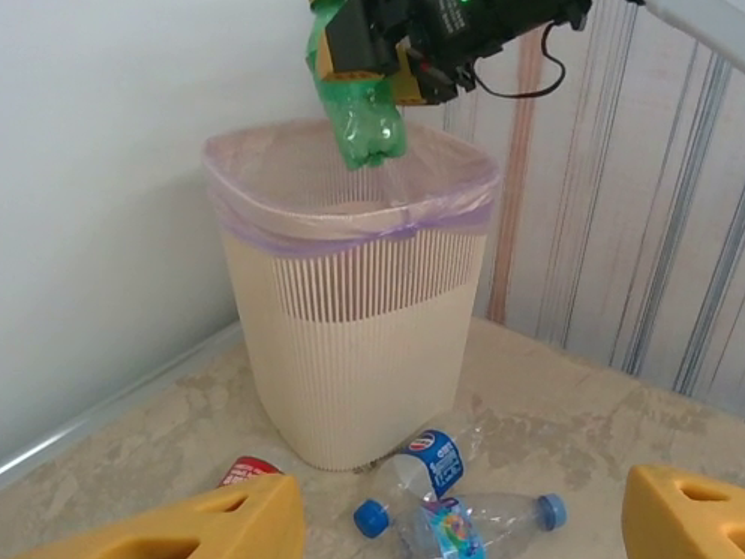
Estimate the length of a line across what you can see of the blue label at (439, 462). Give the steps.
Real size ≈ 5.9 cm
Endpoints: (418, 435), (455, 483)
Apparent size = sqrt((455 - 418)^2 + (483 - 435)^2) = 61 px
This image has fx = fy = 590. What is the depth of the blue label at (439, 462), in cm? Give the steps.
Distance from the camera = focal length * real size / apparent size = 590 * 5.9 / 61 = 57.1 cm
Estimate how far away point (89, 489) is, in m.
0.564
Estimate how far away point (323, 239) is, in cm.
44.3
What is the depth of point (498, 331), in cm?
84.8
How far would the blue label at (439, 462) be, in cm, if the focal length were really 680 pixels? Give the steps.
Distance from the camera = focal length * real size / apparent size = 680 * 5.9 / 61 = 65.8 cm
